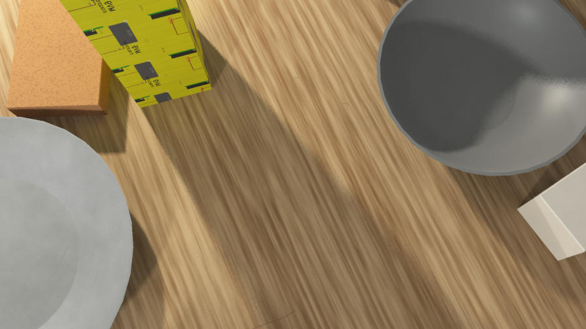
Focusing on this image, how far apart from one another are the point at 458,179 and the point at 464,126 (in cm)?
5.0

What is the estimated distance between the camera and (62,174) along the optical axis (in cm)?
54.2

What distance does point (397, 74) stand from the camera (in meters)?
0.546

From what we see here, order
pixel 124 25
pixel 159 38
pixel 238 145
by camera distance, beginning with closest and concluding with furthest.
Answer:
pixel 124 25 < pixel 159 38 < pixel 238 145

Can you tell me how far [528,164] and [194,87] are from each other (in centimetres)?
30.5

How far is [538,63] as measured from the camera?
0.552 metres

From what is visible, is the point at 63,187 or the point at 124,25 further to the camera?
the point at 63,187

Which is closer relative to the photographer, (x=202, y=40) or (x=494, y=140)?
(x=494, y=140)

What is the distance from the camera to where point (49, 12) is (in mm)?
574

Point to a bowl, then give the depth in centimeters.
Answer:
(486, 81), 56.0 centimeters

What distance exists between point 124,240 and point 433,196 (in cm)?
27.6

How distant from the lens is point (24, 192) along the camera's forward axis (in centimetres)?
54.4

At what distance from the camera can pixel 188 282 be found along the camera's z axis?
52.0 centimetres

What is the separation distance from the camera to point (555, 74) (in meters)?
0.541

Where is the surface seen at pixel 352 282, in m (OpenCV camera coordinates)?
(0.052, 0.103, 0.515)

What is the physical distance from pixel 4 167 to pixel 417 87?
0.392 m

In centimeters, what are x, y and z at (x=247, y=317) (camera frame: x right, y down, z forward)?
(-3.9, 13.2, 50.9)

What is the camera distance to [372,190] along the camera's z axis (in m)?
0.537
